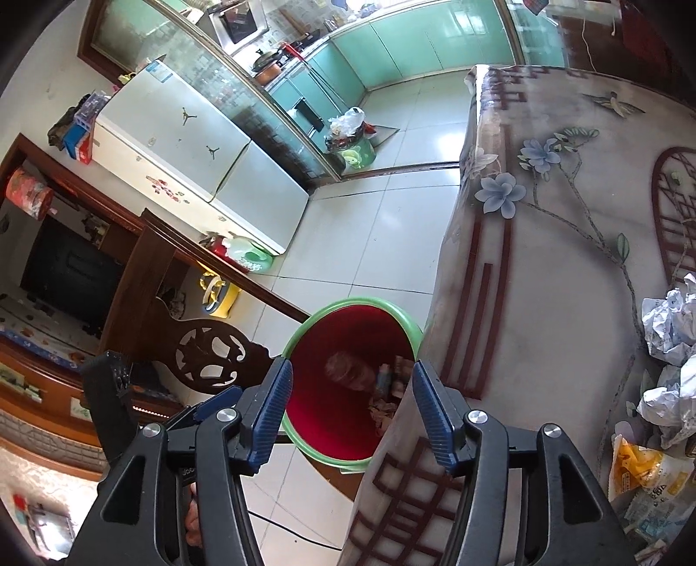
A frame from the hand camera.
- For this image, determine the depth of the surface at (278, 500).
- Somewhere near 38.9 inches.
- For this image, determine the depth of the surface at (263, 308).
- Somewhere near 61.5 inches.
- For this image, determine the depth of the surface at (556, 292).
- Somewhere near 6.8 inches.
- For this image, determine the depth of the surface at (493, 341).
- Somewhere near 7.4 inches.
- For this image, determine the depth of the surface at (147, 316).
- Somewhere near 15.6 inches.
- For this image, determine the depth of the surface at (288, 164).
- Somewhere near 64.6 inches.
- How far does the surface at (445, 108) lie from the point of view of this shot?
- 57.1 inches.
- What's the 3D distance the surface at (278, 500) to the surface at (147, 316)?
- roughly 44.2 inches
